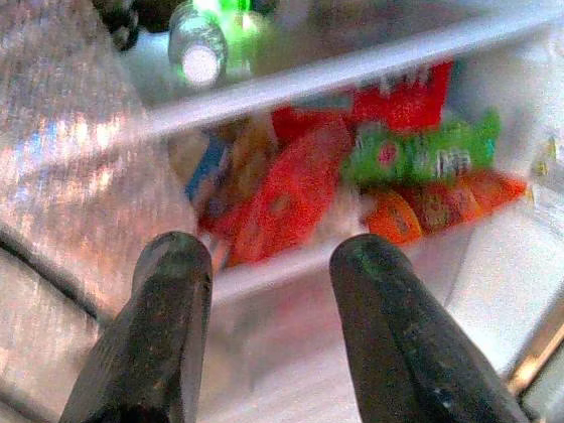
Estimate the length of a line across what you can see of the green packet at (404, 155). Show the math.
Actual size ≈ 18.4 cm
Endpoints: (341, 164), (495, 143)
Apparent size = √((495 − 341)² + (164 − 143)²) = 155 px
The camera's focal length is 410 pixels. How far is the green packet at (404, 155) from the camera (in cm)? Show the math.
Distance from the camera = focal length × actual size ÷ apparent size = 410 × 18.4 ÷ 155 = 48.7 cm
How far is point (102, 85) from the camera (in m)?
0.248
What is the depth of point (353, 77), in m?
0.377
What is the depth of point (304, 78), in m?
0.369
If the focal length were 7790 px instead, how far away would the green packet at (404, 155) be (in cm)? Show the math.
Distance from the camera = focal length × actual size ÷ apparent size = 7790 × 18.4 ÷ 155 = 924.7 cm
